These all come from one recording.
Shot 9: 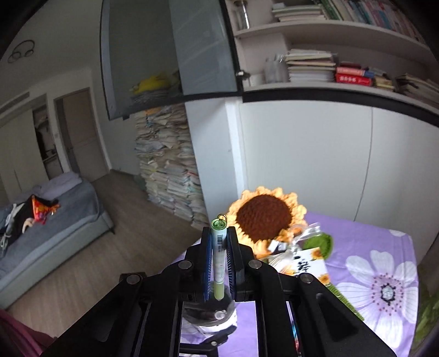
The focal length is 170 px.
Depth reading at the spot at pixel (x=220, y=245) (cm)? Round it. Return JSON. {"value_cm": 12}
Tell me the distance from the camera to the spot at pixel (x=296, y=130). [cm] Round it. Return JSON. {"value_cm": 54}
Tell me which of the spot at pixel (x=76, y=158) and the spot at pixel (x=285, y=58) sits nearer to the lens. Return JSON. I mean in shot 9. {"value": "spot at pixel (x=285, y=58)"}
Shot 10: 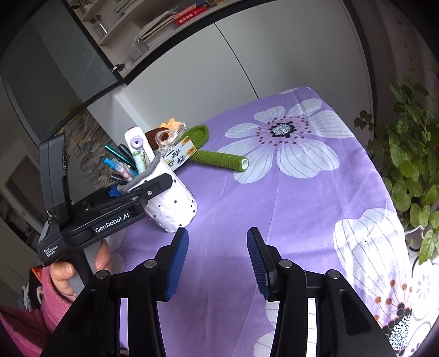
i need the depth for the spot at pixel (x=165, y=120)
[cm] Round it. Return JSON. {"value_cm": 75}
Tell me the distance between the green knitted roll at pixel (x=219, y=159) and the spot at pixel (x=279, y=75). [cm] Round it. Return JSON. {"value_cm": 51}
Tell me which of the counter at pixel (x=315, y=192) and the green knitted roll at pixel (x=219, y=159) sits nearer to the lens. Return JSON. {"value": "counter"}
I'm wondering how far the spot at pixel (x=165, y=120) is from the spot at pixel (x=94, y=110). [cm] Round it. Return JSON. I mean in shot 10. {"value_cm": 43}
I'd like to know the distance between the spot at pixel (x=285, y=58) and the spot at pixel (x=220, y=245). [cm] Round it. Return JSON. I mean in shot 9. {"value_cm": 68}
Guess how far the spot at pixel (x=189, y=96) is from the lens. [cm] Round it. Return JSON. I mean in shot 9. {"value_cm": 44}
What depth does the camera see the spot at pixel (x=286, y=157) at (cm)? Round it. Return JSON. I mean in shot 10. {"value_cm": 22}
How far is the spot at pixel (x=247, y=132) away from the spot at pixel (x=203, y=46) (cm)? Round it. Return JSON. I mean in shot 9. {"value_cm": 39}
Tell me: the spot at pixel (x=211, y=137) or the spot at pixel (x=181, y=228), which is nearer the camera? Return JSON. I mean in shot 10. {"value": "spot at pixel (x=181, y=228)"}
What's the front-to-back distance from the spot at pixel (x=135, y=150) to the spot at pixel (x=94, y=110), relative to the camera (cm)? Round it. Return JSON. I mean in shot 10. {"value_cm": 48}
